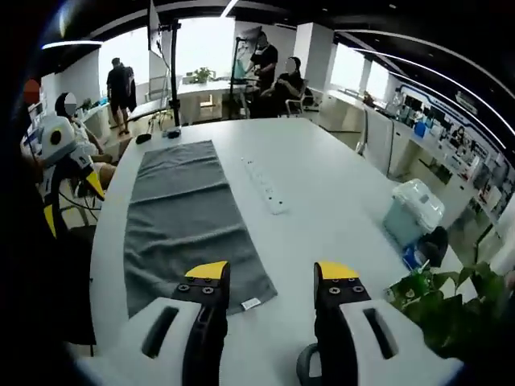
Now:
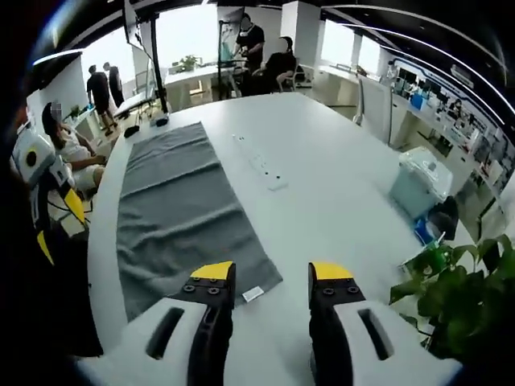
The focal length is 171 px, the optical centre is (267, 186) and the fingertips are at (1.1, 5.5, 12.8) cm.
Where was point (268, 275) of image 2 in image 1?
[266, 289]
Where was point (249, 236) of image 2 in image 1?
[251, 254]
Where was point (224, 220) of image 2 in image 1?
[229, 237]
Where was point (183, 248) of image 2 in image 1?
[190, 259]
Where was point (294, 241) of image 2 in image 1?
[291, 261]
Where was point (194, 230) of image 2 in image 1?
[201, 243]
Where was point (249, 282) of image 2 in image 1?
[248, 293]
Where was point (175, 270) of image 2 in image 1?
[180, 277]
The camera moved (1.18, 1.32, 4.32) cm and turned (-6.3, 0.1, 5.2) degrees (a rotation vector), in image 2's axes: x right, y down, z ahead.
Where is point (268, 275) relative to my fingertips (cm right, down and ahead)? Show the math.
Match in image 1: (266, 289)
Lens distortion: too large to triangulate
Estimated depth ~ 27.6 cm
Right of the camera ~ 0.3 cm
Down from the camera ~ 16.0 cm
From the fingertips = (right, down, depth) - fingertips = (0.3, 16.0, 27.6) - (1.1, 5.5, 12.8) = (-0.8, 10.5, 14.8) cm
Is that point where the fingertips would close? no
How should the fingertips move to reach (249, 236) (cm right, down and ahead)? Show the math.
Match in image 1: (251, 254)
Lens distortion: small
Without the rotation = (251, 254) rotated by (6.3, -0.1, -5.2) degrees = (256, 234)
Disparity in x = 256 - 249 = 7 px, too small to triangulate
Estimated depth ~ 32.9 cm
Right of the camera ~ -3.5 cm
Down from the camera ~ 10.1 cm
From the fingertips = (right, down, depth) - fingertips = (-3.5, 10.1, 32.9) - (1.1, 5.5, 12.8) = (-4.6, 4.6, 20.1) cm
Is that point where the fingertips would close? no
